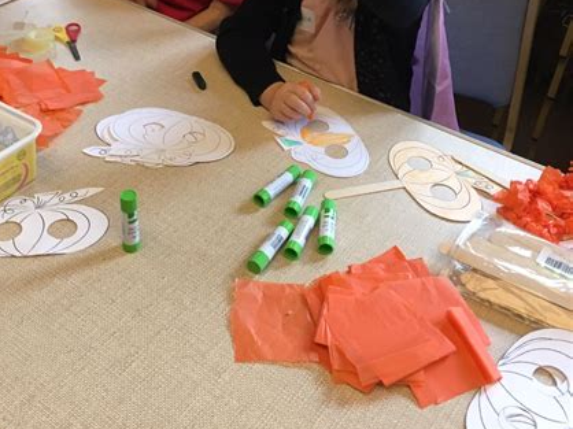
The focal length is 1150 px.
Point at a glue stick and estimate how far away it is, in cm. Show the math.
Position in the image: (129, 222)
Edges: (128, 191), (132, 252)
Size in the image = sqrt((132 - 128)^2 + (252 - 191)^2) = 61 px
Real size ≈ 8.0 cm
Distance from the camera = focal length * real size / size in the image = 1150 * 8.0 / 61 = 150.8 cm
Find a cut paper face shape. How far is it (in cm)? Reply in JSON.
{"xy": [36, 226], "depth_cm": 152.2}
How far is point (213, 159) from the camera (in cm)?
166.8
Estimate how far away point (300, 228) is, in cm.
153.0
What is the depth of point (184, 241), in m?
1.511
